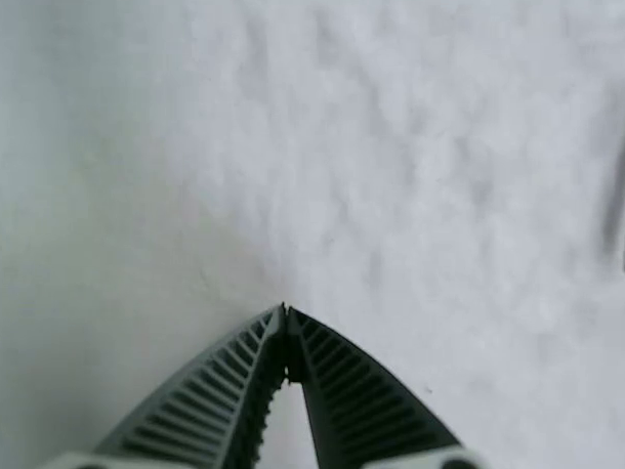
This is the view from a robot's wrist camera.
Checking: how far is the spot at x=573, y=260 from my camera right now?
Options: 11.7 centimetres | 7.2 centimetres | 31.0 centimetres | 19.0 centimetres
11.7 centimetres
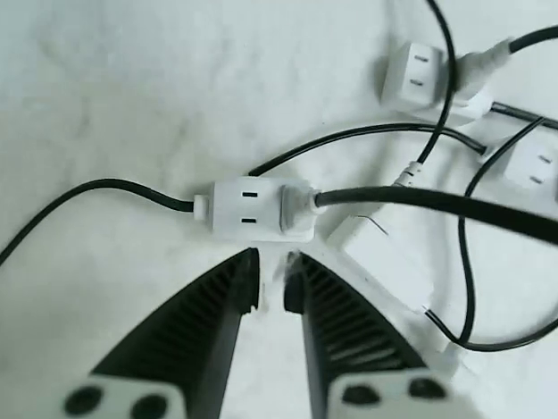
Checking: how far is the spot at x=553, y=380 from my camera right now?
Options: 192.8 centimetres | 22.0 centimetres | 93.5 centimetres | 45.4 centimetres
22.0 centimetres
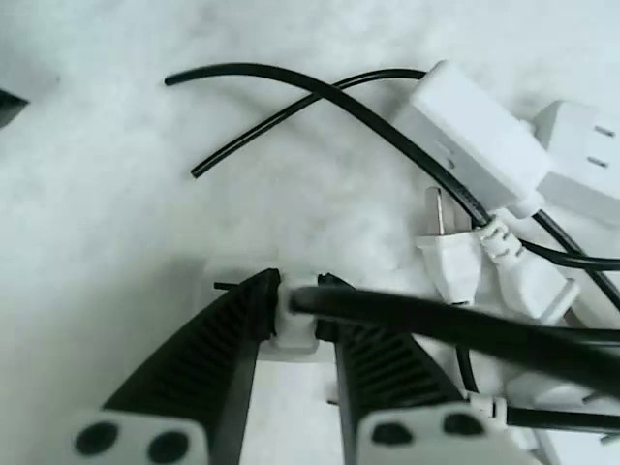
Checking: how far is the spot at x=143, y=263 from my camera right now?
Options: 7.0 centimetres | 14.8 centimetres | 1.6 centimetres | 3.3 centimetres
14.8 centimetres
